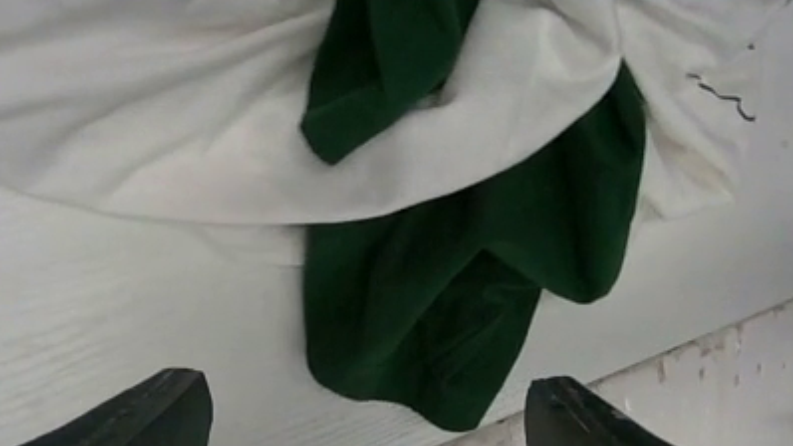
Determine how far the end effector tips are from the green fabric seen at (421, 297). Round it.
13 centimetres.
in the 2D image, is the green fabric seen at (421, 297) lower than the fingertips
No.
